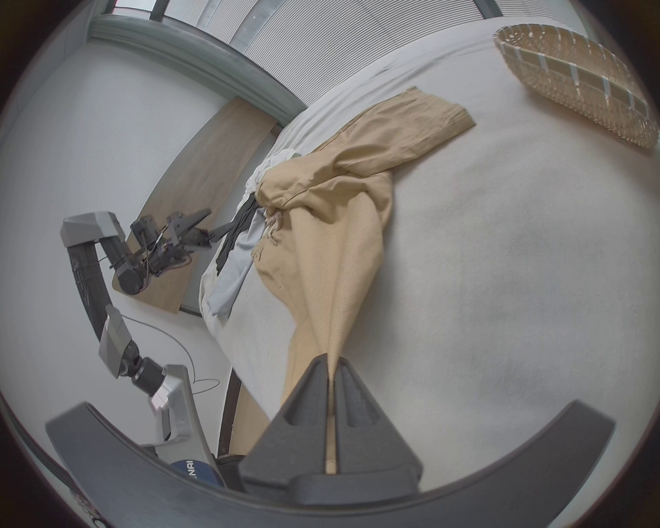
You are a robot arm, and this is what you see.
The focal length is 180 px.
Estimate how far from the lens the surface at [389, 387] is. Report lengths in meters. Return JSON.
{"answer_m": 0.123}
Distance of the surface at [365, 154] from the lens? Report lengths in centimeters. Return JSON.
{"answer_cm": 21.5}
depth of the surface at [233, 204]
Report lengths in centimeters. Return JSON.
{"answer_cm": 97.1}
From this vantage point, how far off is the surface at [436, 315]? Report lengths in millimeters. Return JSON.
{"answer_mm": 121}
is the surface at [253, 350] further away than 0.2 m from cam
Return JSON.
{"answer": true}
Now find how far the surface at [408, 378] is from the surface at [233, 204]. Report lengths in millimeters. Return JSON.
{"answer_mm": 1166}
